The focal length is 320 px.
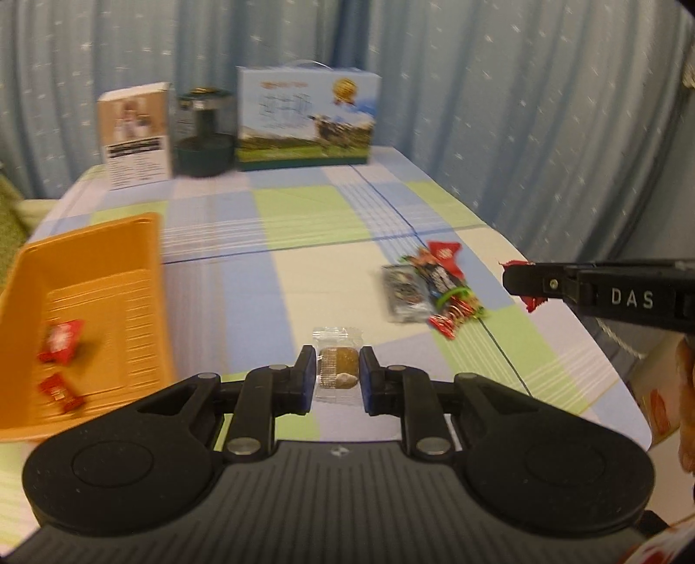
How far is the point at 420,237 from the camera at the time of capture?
0.485 meters

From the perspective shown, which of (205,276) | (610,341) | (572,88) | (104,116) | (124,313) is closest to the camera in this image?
(124,313)

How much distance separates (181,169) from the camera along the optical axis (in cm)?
56.0

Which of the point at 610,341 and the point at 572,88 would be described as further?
the point at 610,341

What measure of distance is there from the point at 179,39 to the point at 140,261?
0.689m

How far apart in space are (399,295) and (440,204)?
29.8 cm

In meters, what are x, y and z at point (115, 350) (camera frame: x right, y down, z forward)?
(-0.229, 0.077, 0.267)

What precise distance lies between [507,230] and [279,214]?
97.0cm

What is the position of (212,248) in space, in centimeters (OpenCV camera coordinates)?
(-16.9, -3.5, 40.9)

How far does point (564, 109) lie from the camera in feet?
2.495

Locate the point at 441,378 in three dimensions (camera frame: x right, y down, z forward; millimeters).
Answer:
(101, 103, 300)

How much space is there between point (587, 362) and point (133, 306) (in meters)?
0.561

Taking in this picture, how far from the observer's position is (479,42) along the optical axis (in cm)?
64.1

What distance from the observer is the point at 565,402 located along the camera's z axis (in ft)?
0.906

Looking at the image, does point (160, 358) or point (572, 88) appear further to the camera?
point (572, 88)

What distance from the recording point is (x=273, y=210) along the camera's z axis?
495 mm

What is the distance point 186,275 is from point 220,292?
0.187 ft

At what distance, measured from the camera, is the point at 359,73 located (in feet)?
1.815

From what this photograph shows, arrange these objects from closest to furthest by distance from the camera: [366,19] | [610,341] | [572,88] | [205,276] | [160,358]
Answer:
[160,358] → [205,276] → [366,19] → [572,88] → [610,341]

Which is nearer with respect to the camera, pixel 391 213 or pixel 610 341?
pixel 391 213

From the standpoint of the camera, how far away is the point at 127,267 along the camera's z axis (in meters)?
0.350

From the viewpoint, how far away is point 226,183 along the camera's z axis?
556 millimetres

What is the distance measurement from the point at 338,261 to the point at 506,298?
0.771ft
